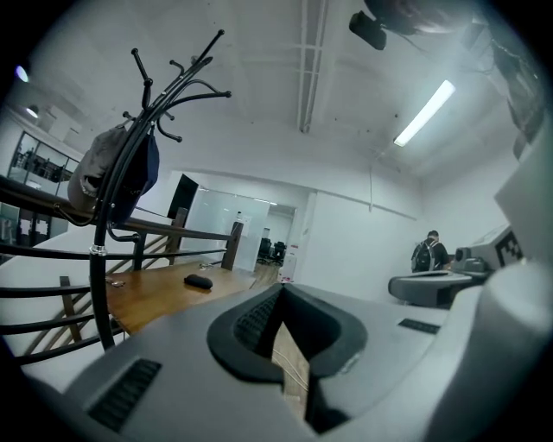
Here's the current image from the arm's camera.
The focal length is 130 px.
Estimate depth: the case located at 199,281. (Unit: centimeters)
That's 65.7 cm.

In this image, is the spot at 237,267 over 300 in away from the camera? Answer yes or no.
no

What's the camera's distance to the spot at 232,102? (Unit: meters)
The depth is 2.141 m.

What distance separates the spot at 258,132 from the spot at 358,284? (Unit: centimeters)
~355.1 cm

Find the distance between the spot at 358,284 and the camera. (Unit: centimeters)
It's roughly 194.3 cm from the lens.

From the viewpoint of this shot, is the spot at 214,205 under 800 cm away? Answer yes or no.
yes

